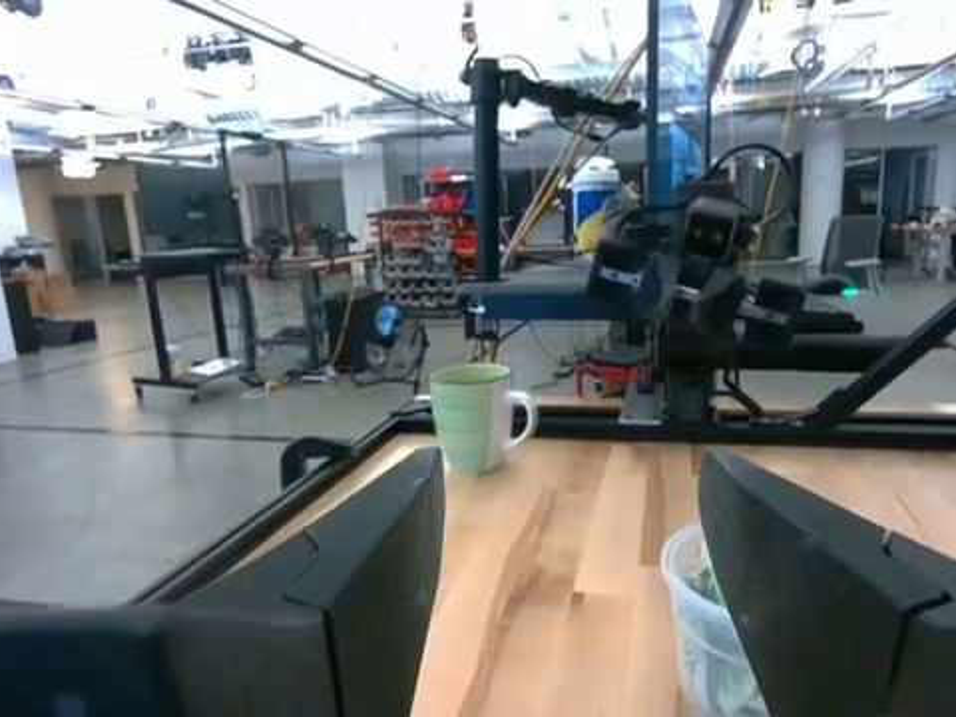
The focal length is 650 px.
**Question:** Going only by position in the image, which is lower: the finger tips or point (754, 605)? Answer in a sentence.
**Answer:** In the image, point (754, 605) appears lower than the finger tips.

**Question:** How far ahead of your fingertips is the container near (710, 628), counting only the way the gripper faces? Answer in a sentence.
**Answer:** In the gripper's forward direction, the gap from the tips to the container near (710, 628) measures 5.9 inches.

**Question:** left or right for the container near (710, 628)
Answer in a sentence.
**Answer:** Relative to the end effector, the container near (710, 628) falls on the right.

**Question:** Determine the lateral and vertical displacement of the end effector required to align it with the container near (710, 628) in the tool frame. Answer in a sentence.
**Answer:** Aligning the claw with the container near (710, 628) in gripper coordinates takes 3.2 inches right and 6.6 inches down.

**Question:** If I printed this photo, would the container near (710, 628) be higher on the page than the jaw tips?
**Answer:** No.

